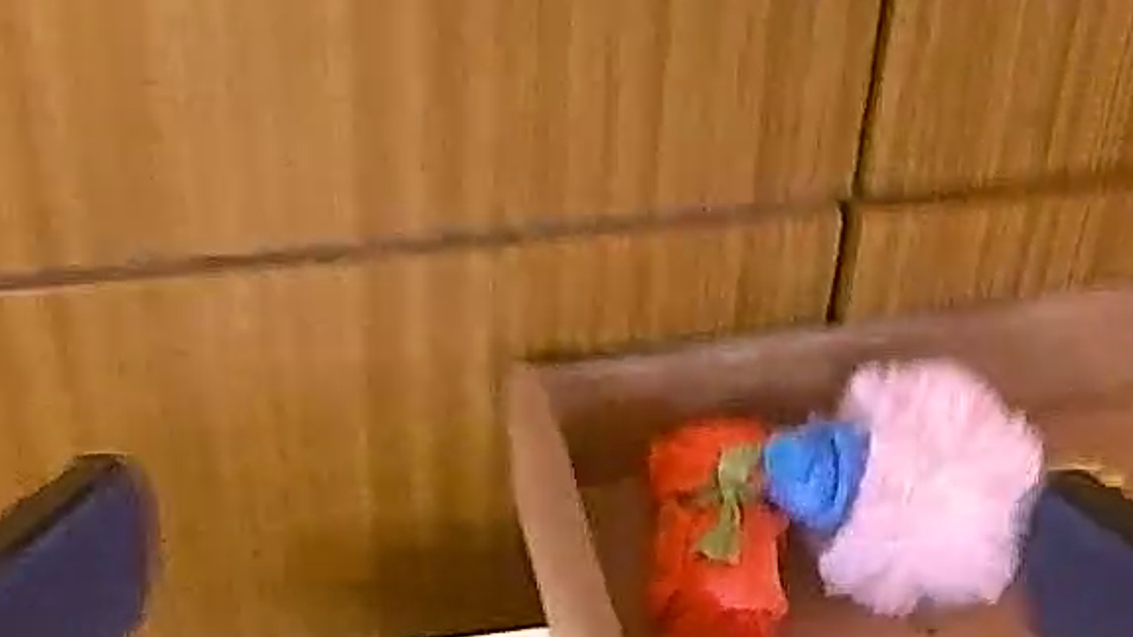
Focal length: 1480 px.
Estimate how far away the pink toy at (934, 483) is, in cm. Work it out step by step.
Physical span ~ 6.1 cm
Endpoints: (915, 609), (954, 363)
Span in the image = sqrt((954 - 915)**2 + (609 - 363)**2) = 249 px
Distance = focal length * physical span / span in the image = 1480 * 6.1 / 249 = 36.3 cm
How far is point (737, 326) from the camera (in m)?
0.417
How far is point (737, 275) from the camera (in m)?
0.408
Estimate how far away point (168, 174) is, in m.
0.349
